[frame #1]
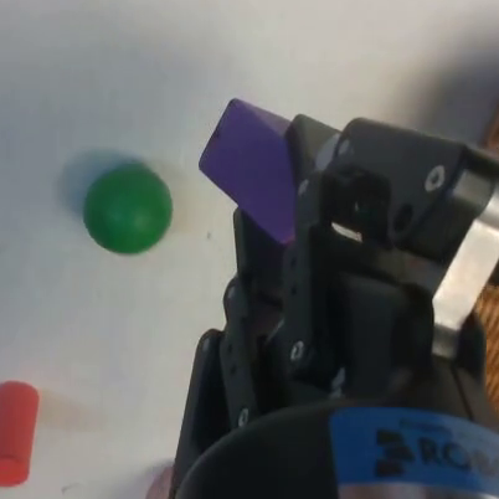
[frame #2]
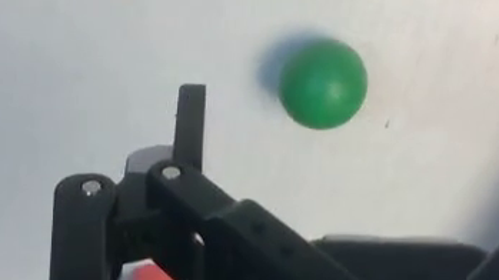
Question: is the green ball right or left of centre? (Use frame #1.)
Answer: left

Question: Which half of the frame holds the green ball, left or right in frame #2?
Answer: right

